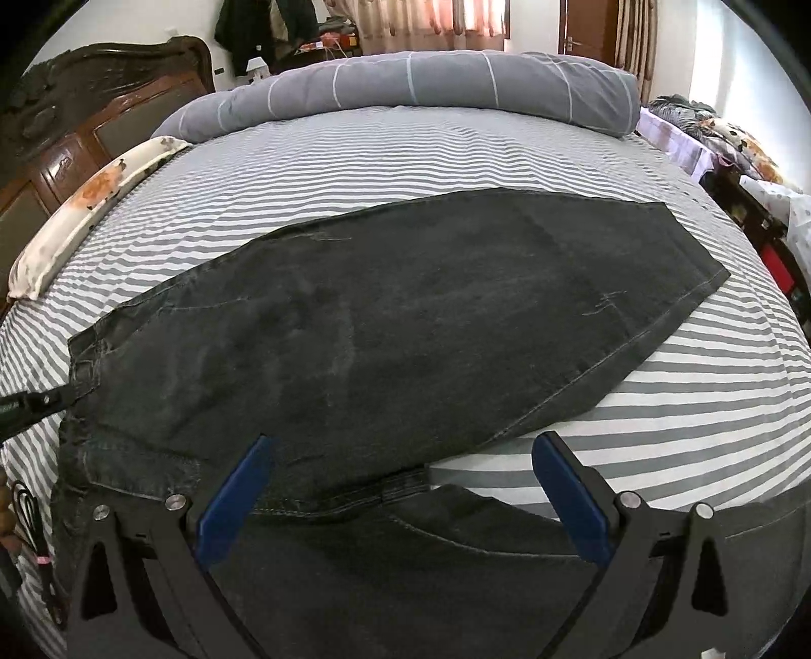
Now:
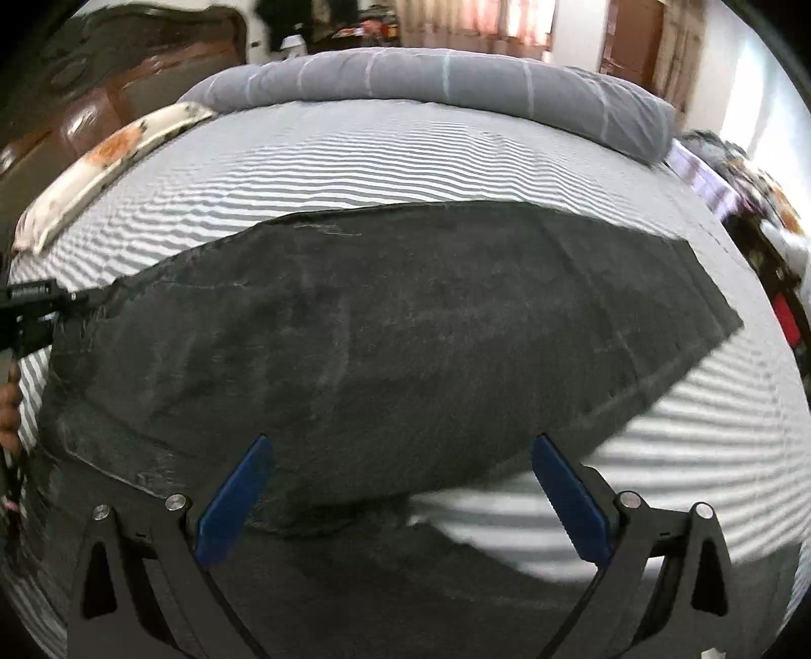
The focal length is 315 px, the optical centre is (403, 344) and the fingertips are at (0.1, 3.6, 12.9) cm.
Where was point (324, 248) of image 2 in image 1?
[318, 254]
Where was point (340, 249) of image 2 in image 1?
[333, 254]
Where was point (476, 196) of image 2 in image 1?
[454, 189]
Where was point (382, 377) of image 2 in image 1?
[387, 363]
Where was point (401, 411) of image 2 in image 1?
[407, 392]
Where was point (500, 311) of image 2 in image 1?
[488, 290]
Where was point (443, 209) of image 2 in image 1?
[424, 204]
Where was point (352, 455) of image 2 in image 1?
[366, 436]
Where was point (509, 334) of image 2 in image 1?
[499, 310]
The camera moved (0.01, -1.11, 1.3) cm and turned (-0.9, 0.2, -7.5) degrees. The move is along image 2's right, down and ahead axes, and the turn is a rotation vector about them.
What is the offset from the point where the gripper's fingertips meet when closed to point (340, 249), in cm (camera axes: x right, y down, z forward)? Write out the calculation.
Match in image 1: (333, 254)
Lens distortion: small
Corrected for the turn = (333, 254) rotated by (0.9, -0.2, 7.5) degrees = (344, 240)
Parallax in y = 240 - 249 = -9 px, too small to triangulate
Depth ~ 22.5 cm
Right of the camera ~ -4.8 cm
Down from the camera ~ -7.1 cm
From the fingertips = (right, down, depth) - fingertips = (-4.8, -7.1, 22.5) - (0.1, 3.6, 12.9) = (-4.9, -10.7, 9.6) cm
Between the fingers? no
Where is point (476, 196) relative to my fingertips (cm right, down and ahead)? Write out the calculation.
Match in image 1: (454, 189)
Lens distortion: too large to triangulate
Depth ~ 29.1 cm
Right of the camera ~ 7.5 cm
Down from the camera ~ -15.1 cm
From the fingertips = (right, down, depth) - fingertips = (7.5, -15.1, 29.1) - (0.1, 3.6, 12.9) = (7.4, -18.7, 16.2) cm
Between the fingers? no
